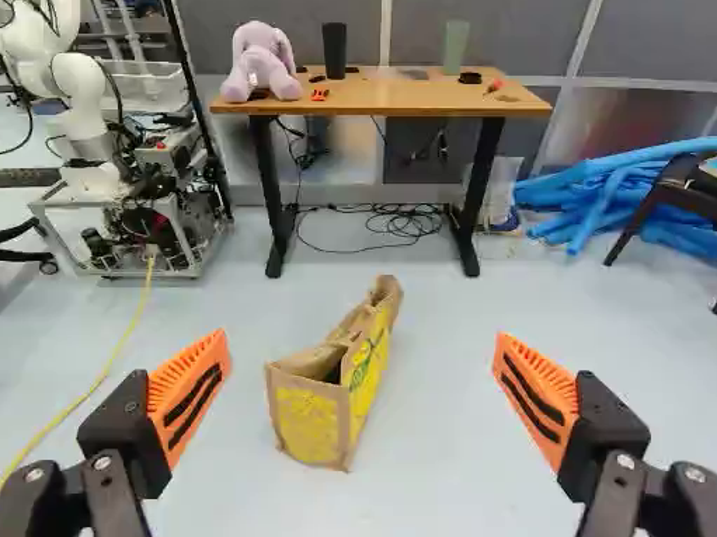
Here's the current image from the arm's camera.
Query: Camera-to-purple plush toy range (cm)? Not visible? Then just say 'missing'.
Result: approximately 98.8 centimetres
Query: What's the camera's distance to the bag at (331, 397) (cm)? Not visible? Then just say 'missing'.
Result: approximately 73.5 centimetres
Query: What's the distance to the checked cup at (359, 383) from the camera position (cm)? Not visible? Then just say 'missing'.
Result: missing
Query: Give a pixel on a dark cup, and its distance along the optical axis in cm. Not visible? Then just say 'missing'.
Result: (334, 49), 117.7 centimetres
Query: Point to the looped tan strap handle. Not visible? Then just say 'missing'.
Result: missing
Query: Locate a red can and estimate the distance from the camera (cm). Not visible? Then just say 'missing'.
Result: missing
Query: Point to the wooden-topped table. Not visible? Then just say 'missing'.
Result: (390, 97)
